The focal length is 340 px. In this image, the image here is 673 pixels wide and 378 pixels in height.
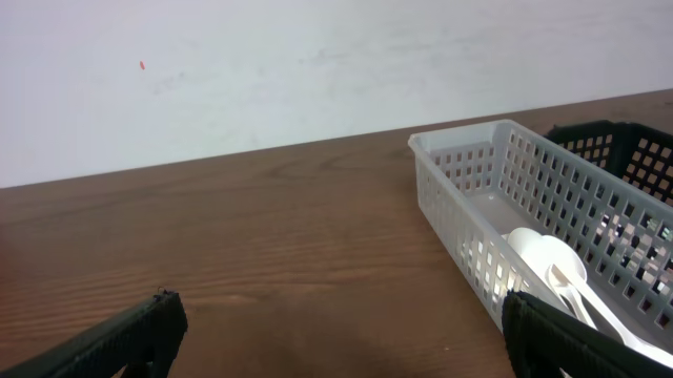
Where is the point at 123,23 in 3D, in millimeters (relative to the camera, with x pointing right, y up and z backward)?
(-303, 233, -474)

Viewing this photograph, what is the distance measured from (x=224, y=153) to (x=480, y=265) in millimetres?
467

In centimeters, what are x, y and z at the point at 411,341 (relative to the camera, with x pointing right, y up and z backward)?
(5.7, -12.0, -26.8)

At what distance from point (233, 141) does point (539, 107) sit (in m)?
0.572

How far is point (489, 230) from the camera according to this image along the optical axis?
0.807 ft

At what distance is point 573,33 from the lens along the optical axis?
22.74 inches

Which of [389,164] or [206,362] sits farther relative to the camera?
[389,164]

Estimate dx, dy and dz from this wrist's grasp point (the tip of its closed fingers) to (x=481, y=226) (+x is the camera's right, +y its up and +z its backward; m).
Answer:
(0.106, 0.007, -0.156)

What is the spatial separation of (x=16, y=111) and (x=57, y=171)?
0.106 m

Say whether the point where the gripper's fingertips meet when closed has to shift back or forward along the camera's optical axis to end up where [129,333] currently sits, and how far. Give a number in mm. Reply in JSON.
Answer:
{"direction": "back", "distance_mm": 22}

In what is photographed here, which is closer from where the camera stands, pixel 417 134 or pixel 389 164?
pixel 417 134

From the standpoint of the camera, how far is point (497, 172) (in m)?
0.414

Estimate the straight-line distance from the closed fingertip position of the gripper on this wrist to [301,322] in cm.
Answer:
21.6

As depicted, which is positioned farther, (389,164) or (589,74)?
(589,74)

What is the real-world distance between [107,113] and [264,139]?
0.245 m

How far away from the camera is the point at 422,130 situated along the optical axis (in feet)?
2.001

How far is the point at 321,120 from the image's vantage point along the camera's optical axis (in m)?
0.591

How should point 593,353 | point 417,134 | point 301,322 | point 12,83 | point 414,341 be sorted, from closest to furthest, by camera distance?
1. point 593,353
2. point 414,341
3. point 301,322
4. point 417,134
5. point 12,83

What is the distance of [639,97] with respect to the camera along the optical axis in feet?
2.140

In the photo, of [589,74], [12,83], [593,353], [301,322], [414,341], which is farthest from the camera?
[589,74]

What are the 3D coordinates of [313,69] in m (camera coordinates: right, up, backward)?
(-0.040, 0.191, -0.544)

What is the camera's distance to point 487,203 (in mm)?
409

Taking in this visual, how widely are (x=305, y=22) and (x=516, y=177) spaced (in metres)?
0.365

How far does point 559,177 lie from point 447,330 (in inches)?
7.13

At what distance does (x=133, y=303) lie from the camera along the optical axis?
32.8cm

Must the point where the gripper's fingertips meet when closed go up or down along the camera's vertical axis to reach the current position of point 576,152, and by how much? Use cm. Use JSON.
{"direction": "up", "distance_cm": 7.6}

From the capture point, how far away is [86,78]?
0.503 m
